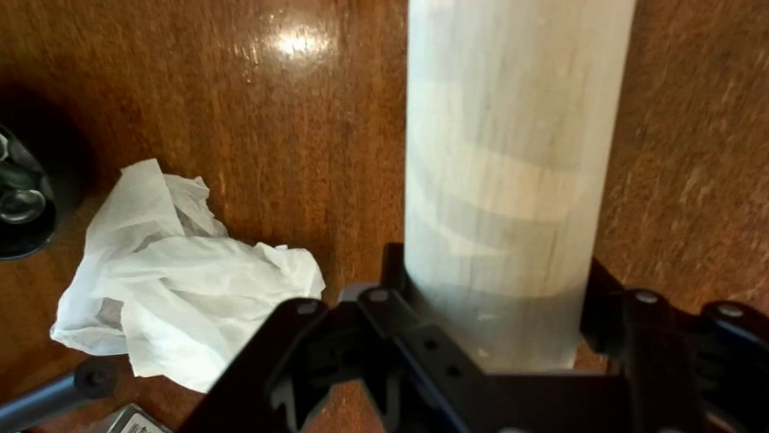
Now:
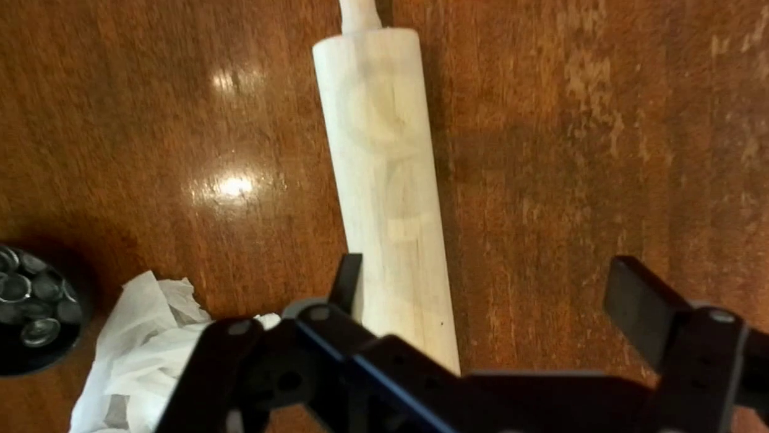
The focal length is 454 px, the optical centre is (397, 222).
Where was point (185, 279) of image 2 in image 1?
[199, 179]
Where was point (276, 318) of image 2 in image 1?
[309, 258]
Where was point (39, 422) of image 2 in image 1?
[31, 297]
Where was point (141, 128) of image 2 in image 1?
out of view
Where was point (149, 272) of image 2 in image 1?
[154, 160]
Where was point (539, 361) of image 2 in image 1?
hidden
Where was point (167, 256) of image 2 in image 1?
[179, 144]
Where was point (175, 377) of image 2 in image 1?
[178, 292]
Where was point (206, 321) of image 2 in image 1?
[221, 237]
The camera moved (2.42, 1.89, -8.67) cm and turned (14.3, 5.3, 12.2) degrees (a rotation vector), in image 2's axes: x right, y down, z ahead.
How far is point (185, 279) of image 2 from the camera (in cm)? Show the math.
Match in image 1: (199, 179)
Lens distortion: small
Without the rotation = (199, 179) rotated by (-14.3, -5.3, -12.2) degrees = (150, 344)
Disparity in y = 344 - 279 = 65 px
Pixels from centre = 344 - 222 = 122 px
Depth = (focal length × move down - pixels from centre × move ahead) / disparity = (454 × 1.89 - 122 × (-8.67)) / 65 = (858.06 - (-1057.74)) / 65 = 1915.8 / 65 = 29.5 cm
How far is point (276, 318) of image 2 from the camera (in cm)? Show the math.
Match in image 1: (309, 258)
Lens distortion: small
Without the rotation = (309, 258) rotated by (-14.3, -5.3, -12.2) degrees = (281, 403)
Disparity in y = 403 - 318 = 85 px
Pixels from centre = 403 - 222 = 181 px
Depth = (focal length × move down - pixels from centre × move ahead) / disparity = (454 × 1.89 - 181 × (-8.67)) / 85 = (858.06 - (-1569.27)) / 85 = 2427.33 / 85 = 28.6 cm
